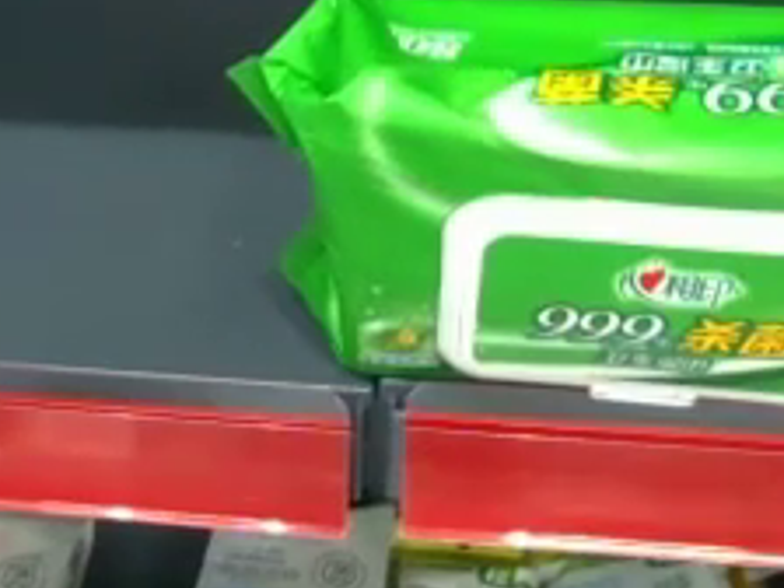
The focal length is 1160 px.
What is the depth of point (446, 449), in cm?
33.1
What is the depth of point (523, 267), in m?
0.28
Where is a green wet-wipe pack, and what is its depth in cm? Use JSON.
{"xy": [628, 180], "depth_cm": 25.9}
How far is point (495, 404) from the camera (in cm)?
32.5
